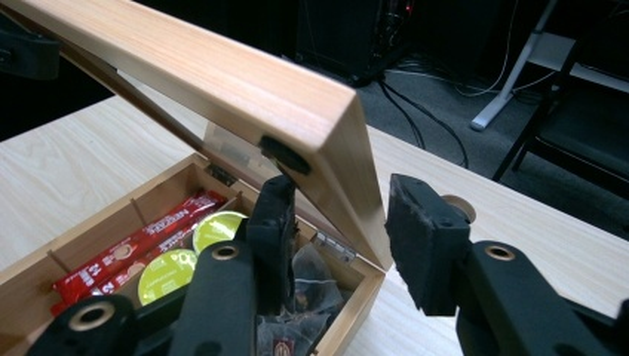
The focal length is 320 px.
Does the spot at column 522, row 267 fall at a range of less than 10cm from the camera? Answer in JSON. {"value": true}
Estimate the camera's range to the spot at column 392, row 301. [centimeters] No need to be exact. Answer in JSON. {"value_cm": 31}
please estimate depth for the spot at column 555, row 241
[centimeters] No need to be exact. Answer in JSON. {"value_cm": 38}
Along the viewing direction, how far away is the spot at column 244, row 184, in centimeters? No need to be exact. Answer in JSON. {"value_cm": 31}
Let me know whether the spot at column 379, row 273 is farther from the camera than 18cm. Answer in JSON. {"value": true}
